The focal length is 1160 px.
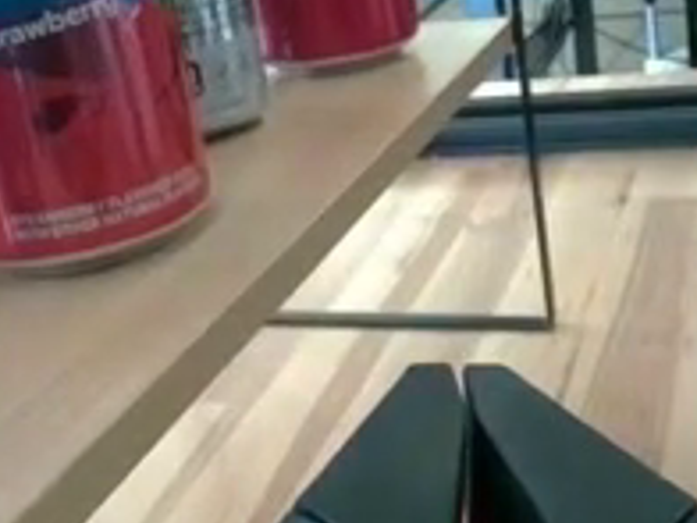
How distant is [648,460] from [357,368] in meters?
0.15

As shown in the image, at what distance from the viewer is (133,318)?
249mm

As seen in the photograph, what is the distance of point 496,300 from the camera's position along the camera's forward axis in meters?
0.57

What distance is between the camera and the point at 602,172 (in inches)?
28.06

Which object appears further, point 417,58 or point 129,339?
point 417,58

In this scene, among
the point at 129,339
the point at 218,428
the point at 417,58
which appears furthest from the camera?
the point at 218,428

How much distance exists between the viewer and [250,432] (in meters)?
0.49

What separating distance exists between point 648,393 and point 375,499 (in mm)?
413

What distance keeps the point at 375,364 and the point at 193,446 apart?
9.3 centimetres

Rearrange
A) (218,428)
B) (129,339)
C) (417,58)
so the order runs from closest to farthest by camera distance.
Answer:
(129,339) < (417,58) < (218,428)

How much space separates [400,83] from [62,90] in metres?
0.18

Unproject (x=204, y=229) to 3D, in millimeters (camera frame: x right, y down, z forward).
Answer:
(-37, -8, 298)

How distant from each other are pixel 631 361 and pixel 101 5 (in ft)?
1.03

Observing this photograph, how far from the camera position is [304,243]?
28.8 centimetres

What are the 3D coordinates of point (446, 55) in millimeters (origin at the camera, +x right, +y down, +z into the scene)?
(38, -80, 443)

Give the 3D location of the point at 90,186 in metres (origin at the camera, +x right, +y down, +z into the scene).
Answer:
(-0.059, -0.017, 0.266)

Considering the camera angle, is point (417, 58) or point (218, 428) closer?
point (417, 58)

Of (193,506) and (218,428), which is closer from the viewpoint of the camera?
(193,506)

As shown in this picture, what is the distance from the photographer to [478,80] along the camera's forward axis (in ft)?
1.43

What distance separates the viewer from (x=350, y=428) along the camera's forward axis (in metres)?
0.48

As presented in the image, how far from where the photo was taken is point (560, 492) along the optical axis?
0.08 meters

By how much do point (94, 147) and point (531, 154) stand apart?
0.47 metres

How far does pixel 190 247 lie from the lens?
0.937 ft
